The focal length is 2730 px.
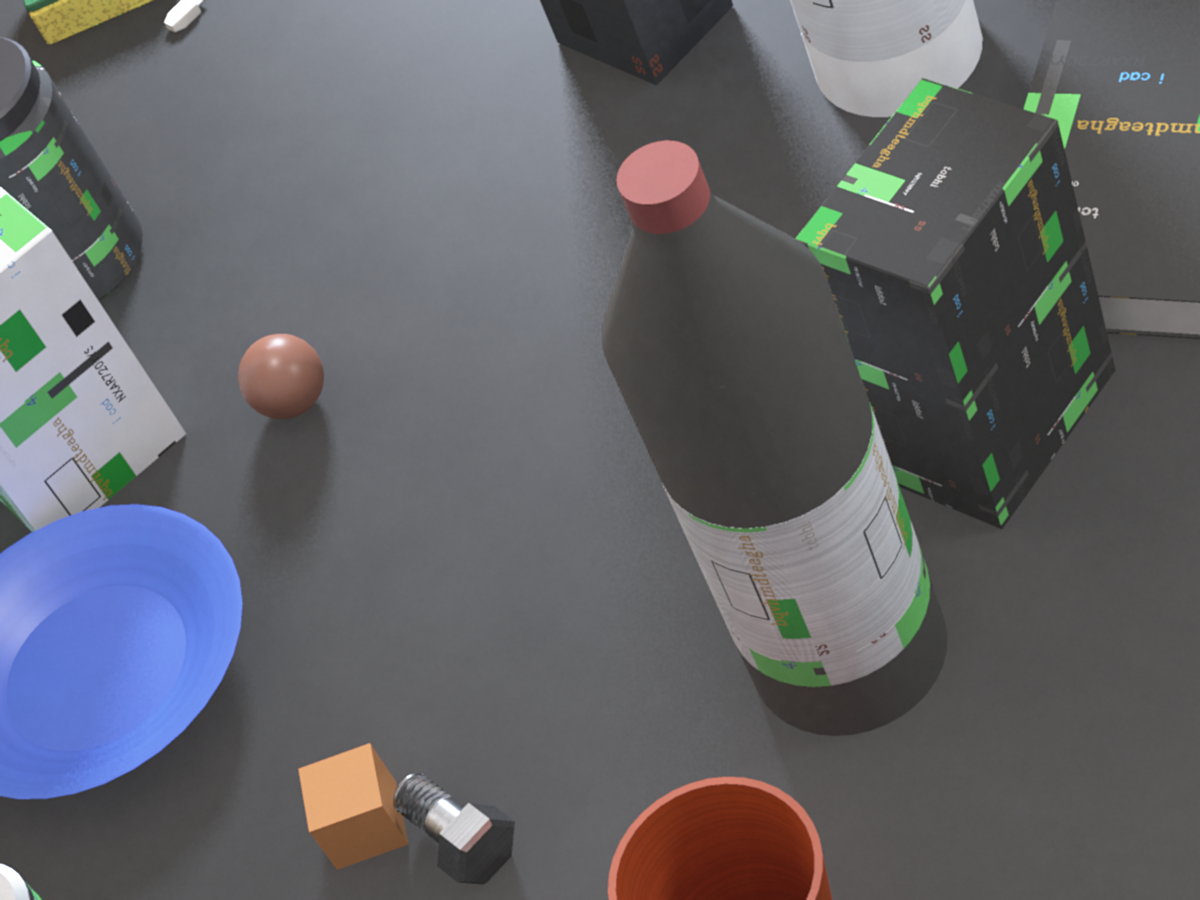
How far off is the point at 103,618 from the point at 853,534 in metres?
0.43

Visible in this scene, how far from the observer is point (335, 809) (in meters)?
1.18

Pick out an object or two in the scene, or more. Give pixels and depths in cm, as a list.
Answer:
- block (352,806): 117.9 cm
- bottle (769,452): 101.8 cm

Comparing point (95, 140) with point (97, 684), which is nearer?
point (97, 684)

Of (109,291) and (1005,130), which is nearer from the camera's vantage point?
(1005,130)

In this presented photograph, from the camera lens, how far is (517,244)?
1.41m

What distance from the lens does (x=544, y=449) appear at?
4.319 ft

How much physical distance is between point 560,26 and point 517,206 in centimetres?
11.5

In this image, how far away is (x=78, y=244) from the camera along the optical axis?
4.712ft

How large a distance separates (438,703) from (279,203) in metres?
0.36

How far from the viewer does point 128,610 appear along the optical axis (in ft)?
4.35

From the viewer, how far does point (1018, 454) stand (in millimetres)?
1196

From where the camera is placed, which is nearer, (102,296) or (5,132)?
(5,132)

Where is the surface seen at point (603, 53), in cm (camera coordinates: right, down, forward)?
(0.2, -21.2, 146.2)

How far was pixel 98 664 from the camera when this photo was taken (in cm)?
131.0

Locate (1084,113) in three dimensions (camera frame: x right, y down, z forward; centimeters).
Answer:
(23.3, -16.2, 131.0)

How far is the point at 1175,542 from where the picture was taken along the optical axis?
3.871ft

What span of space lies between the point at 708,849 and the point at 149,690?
33.9 centimetres
